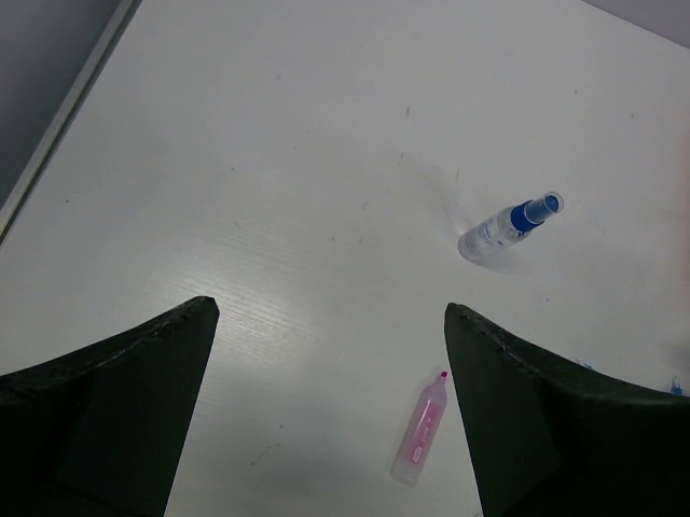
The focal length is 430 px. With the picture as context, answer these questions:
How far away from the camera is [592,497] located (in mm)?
65

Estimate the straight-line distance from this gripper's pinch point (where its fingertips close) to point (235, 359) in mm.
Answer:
243

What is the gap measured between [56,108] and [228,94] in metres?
0.165

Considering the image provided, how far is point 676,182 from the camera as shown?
1.672 feet

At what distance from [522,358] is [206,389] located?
0.318 m

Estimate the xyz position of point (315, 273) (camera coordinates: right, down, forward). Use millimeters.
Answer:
(-28, 10, 397)

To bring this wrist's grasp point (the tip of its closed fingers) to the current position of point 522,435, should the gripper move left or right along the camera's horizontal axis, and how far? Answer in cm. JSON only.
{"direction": "right", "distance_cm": 4.2}

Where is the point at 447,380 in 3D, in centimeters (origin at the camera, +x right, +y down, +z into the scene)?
(9.7, 11.1, 39.8)

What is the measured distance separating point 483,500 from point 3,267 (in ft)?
1.320

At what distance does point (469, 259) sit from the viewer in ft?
1.405

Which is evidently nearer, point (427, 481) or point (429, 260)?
point (427, 481)

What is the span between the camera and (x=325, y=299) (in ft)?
1.288

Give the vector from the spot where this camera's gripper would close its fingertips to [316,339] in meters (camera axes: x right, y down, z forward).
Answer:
(-0.020, 0.053, 0.233)

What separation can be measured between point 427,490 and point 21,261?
400 millimetres

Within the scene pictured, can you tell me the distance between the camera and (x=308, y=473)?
0.356 metres

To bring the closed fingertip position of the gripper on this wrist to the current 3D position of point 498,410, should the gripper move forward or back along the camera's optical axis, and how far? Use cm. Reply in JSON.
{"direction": "back", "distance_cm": 5.3}

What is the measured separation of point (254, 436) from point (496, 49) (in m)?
0.500

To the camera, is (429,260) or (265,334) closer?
(265,334)

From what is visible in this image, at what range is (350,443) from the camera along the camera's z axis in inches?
14.49

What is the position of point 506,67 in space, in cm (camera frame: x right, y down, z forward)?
(19.1, -23.2, 49.9)

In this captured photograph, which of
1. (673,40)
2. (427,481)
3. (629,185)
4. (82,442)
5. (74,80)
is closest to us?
(82,442)

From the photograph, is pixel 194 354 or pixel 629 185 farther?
pixel 629 185

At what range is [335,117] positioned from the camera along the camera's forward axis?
43.9cm

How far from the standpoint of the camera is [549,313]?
17.09 inches

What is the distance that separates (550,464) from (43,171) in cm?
44.1

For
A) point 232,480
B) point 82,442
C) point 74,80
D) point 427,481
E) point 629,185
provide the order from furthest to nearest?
point 629,185
point 74,80
point 427,481
point 232,480
point 82,442

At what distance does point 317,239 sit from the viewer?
15.93 inches
